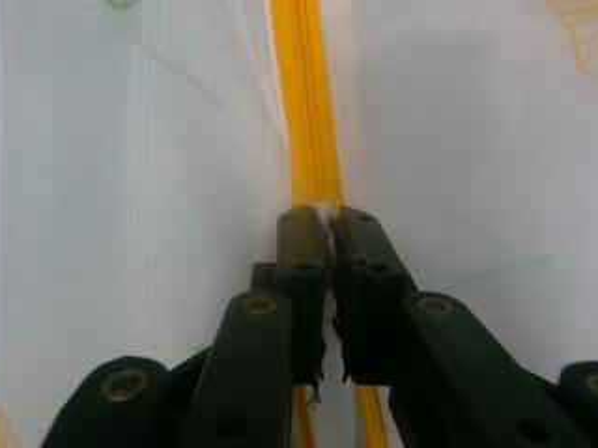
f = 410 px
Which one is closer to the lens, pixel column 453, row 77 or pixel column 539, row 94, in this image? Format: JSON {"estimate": "pixel column 453, row 77"}
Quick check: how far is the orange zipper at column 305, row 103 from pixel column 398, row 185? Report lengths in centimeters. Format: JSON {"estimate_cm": 3.6}
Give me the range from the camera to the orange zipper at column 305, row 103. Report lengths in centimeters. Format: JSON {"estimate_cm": 11.3}
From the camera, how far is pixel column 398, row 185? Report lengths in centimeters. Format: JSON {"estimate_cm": 11.9}
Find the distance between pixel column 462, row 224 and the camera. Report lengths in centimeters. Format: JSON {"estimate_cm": 11.4}
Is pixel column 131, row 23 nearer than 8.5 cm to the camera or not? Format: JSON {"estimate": false}
